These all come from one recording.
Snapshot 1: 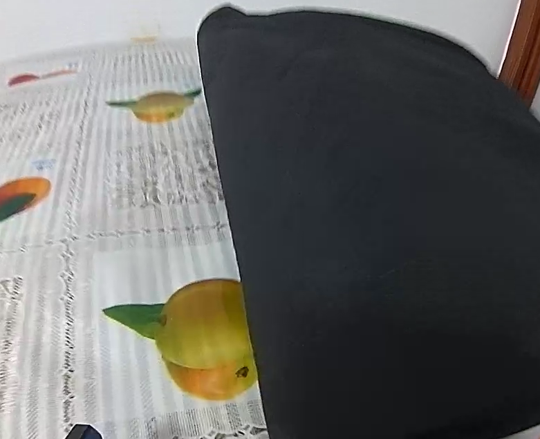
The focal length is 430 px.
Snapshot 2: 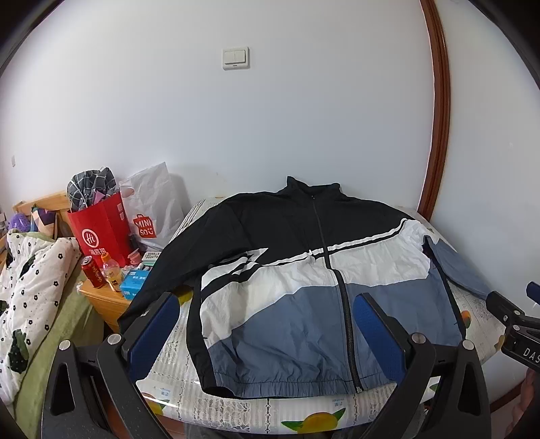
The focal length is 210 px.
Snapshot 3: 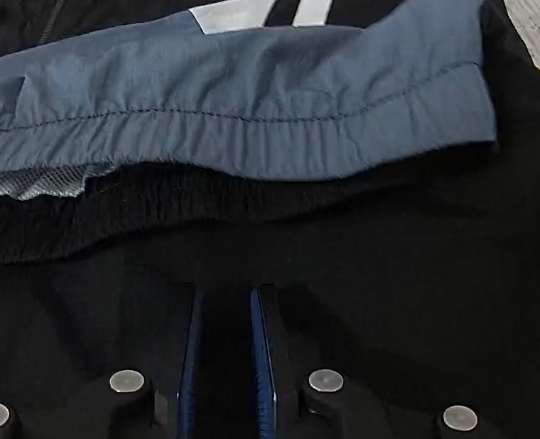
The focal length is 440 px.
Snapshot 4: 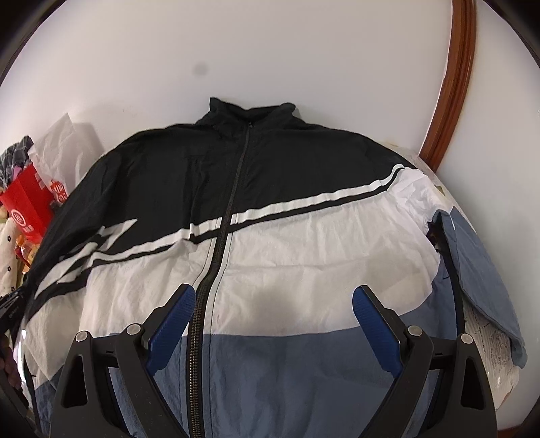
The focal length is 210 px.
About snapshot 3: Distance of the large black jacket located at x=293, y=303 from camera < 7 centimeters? No
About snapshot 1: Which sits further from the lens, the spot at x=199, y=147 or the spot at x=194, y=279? That's the spot at x=199, y=147.
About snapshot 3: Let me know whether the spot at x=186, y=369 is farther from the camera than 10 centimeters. No
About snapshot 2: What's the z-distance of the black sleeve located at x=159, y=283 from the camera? Around 35.8 centimeters.
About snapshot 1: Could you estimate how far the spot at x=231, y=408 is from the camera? Depth: 14.6 centimeters.
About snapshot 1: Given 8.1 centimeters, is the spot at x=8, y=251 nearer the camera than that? No
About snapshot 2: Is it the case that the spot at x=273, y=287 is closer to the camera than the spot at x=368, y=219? Yes
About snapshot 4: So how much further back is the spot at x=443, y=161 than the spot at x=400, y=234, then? My estimate is 18.9 centimeters.
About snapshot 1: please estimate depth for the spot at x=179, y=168 Approximately 26.6 centimeters.
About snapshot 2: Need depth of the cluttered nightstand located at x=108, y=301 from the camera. Around 52.2 centimeters.
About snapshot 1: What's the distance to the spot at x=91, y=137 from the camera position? The camera is 29.1 centimeters from the spot at x=91, y=137.
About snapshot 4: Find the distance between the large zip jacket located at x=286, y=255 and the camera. 23.5 centimeters or so.
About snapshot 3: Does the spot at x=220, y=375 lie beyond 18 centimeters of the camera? No
